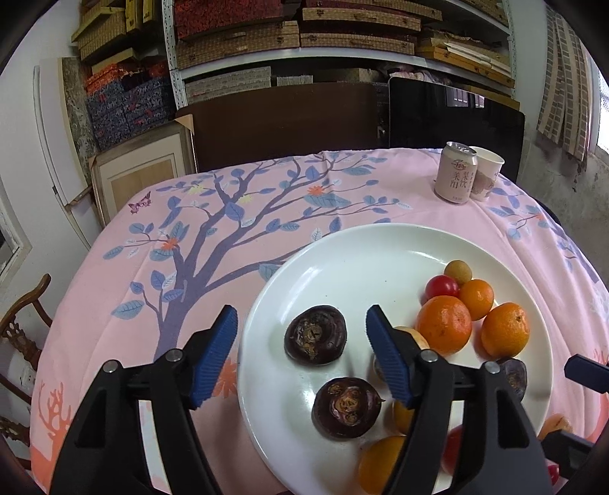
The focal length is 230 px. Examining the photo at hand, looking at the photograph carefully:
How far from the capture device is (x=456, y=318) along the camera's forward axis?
130 millimetres

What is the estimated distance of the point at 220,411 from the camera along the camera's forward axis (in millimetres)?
136

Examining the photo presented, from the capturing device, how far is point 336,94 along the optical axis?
2.743 ft

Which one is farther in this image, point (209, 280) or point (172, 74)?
point (172, 74)

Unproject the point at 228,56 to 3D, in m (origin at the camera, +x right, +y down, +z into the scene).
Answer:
(-0.303, -0.806, 0.686)

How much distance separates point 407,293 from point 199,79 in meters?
1.140

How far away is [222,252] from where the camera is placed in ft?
0.858

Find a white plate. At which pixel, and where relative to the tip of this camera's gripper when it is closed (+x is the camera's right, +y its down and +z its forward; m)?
(365, 251), offset (0.063, -0.034, 0.090)

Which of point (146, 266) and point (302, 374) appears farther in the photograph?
point (146, 266)

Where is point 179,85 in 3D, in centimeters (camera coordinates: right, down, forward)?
(-54.5, -73.9, 74.6)

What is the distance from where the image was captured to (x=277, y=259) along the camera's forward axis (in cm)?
24.7

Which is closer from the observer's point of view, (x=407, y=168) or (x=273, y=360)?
(x=273, y=360)

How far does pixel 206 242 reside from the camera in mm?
278

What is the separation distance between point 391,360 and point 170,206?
15.76 inches

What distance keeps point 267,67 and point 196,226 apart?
0.907 metres

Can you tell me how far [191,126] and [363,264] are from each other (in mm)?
973

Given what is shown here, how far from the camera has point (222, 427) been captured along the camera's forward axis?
126 mm

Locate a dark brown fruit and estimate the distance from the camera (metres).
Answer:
(315,335), 0.152 metres

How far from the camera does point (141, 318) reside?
19.7 centimetres
